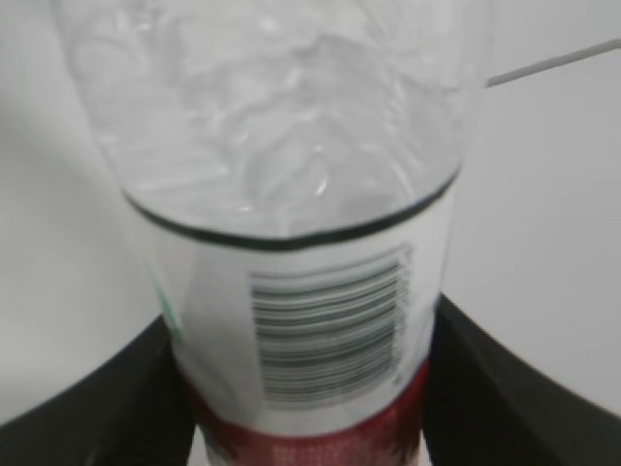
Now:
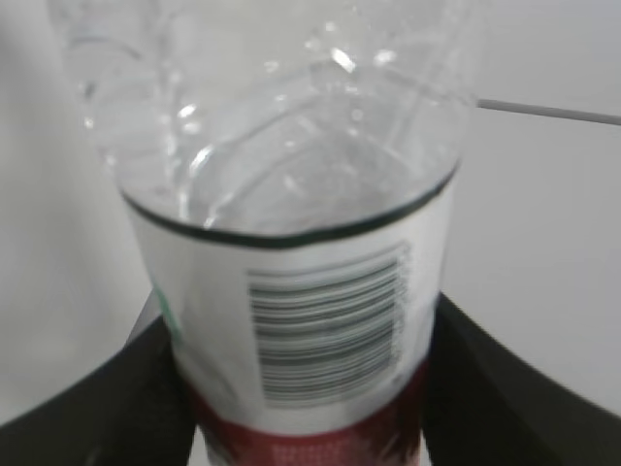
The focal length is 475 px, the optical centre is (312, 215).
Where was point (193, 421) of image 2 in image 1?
on the gripper
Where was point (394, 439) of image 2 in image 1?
on the gripper
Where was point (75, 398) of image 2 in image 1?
on the gripper
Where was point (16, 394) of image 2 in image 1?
out of view
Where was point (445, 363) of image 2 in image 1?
on the gripper
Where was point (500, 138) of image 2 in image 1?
[552, 96]
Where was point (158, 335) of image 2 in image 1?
on the gripper
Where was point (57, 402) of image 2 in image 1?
on the gripper
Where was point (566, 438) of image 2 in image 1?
on the gripper
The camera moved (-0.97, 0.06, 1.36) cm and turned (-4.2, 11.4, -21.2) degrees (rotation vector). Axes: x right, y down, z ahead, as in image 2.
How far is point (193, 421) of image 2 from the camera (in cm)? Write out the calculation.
In image 1: it moves with the camera, so can't triangulate
Estimated depth: about 9.8 cm
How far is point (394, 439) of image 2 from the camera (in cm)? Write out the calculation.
In image 1: it moves with the camera, so can't triangulate
Estimated depth: about 8.6 cm
